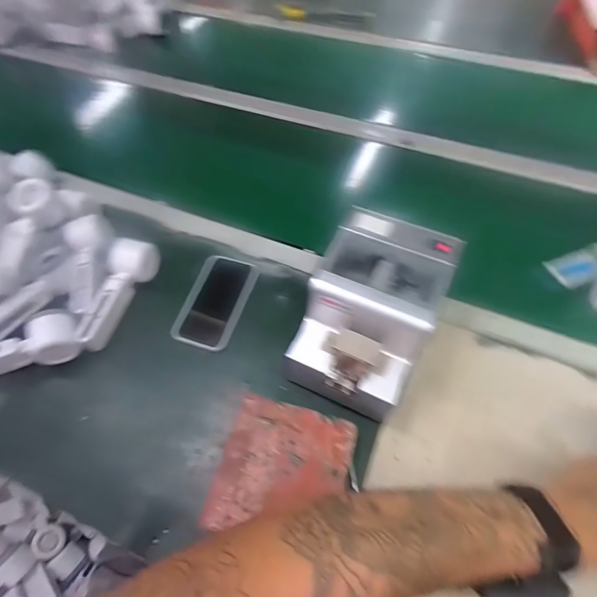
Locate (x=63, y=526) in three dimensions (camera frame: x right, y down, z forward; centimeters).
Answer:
(-46.2, 44.8, 68.8)

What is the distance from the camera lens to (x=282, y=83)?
125.3cm

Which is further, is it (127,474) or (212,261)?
(212,261)

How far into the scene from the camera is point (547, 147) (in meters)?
1.45

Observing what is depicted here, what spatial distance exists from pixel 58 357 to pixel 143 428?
142 mm

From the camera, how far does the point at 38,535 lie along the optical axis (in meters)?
0.64

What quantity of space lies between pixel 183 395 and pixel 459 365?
1.164 feet

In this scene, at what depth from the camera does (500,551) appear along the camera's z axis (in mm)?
274

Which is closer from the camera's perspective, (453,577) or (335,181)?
(453,577)

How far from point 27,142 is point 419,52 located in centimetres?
118.0

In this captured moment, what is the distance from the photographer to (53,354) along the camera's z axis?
1.482 feet

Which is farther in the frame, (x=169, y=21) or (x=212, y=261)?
(x=169, y=21)

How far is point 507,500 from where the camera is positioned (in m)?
0.30

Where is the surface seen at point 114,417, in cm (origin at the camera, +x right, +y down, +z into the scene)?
(-23.2, 15.0, 45.3)

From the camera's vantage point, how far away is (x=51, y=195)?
1.686 feet

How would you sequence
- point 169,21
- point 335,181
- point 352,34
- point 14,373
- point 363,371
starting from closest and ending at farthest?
point 363,371
point 14,373
point 335,181
point 169,21
point 352,34

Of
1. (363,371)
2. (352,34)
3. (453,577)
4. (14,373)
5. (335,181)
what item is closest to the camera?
(453,577)

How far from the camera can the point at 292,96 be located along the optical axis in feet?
4.24

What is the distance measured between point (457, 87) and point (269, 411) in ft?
4.56

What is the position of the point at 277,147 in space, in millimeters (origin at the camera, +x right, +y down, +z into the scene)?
(-43, -289, 748)

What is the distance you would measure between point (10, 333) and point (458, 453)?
55.1cm

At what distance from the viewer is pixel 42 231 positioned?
1.626 ft

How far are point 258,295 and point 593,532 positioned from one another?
0.42 metres
